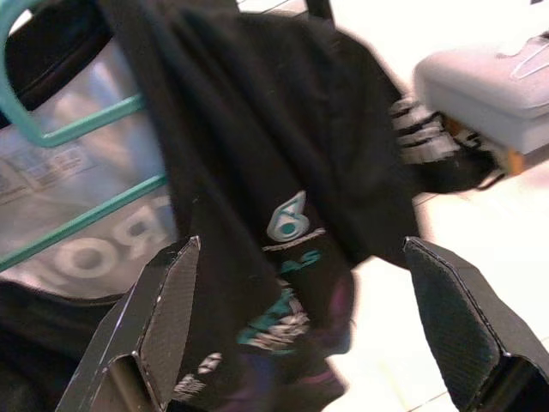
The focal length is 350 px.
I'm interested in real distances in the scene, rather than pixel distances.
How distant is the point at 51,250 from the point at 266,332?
19.9cm

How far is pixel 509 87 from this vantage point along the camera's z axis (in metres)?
0.892

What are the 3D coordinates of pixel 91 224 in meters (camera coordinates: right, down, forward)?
(-0.112, 0.016, 0.210)

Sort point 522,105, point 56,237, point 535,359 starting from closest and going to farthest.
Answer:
point 535,359 < point 56,237 < point 522,105

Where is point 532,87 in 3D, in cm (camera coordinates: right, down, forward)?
(66.5, -28.5, 87.1)

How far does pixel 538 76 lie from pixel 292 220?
0.965m

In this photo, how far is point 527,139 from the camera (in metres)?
0.911

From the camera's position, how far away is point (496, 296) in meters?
0.078

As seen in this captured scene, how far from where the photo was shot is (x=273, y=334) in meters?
0.331

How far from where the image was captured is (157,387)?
2.89 inches

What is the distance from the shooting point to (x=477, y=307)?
0.074 metres

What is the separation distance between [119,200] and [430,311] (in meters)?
0.179

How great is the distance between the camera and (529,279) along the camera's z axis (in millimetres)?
864

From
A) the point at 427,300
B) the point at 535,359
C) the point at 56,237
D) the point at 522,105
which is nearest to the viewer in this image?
the point at 535,359

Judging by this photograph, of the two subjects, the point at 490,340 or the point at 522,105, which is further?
the point at 522,105

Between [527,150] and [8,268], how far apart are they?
1142 millimetres

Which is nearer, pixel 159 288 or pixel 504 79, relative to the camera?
pixel 159 288

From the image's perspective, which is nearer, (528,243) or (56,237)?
(56,237)

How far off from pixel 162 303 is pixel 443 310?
0.227 ft

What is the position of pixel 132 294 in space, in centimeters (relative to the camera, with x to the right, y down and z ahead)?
(-3.3, 2.3, 8.1)

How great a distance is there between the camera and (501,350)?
0.066m

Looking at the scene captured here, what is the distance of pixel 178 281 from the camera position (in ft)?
0.297

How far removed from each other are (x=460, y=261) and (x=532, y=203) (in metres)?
1.095
